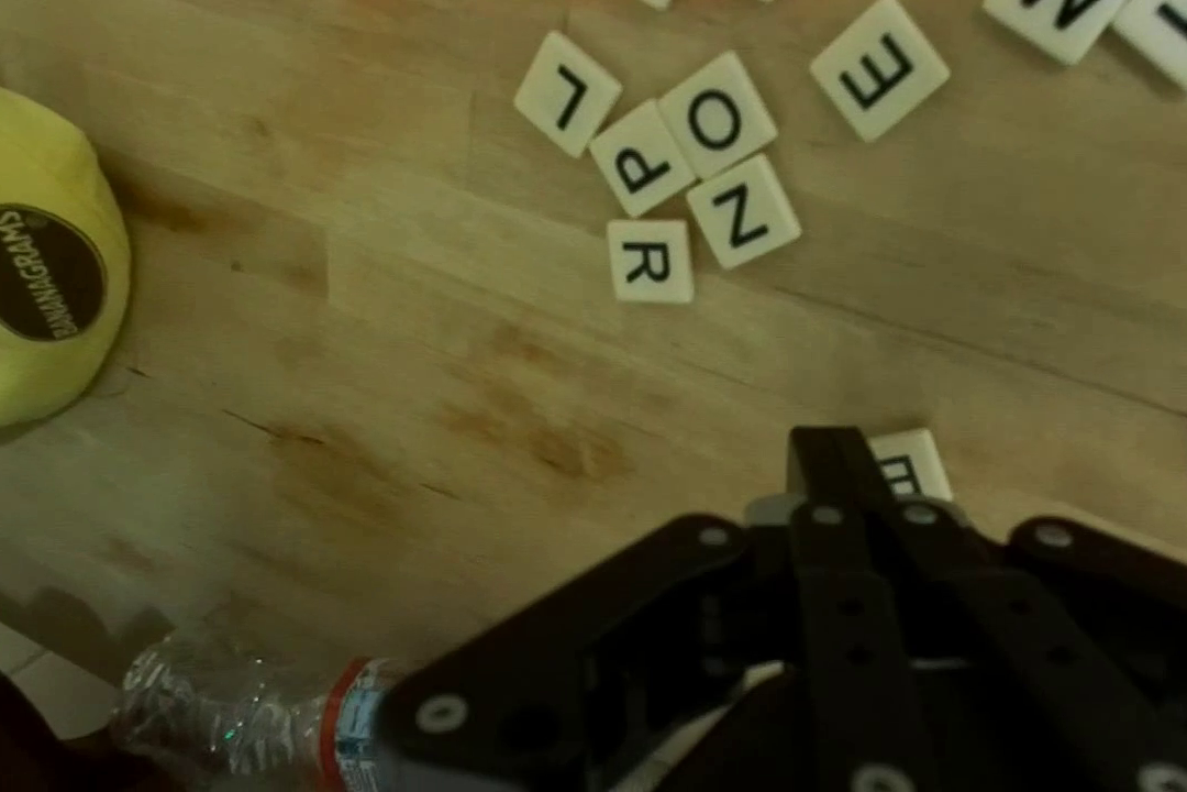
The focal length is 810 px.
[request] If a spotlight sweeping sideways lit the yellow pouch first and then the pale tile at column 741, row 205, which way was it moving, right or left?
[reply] right
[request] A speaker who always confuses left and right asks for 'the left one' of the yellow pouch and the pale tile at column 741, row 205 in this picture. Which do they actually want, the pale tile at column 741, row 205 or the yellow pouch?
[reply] the pale tile
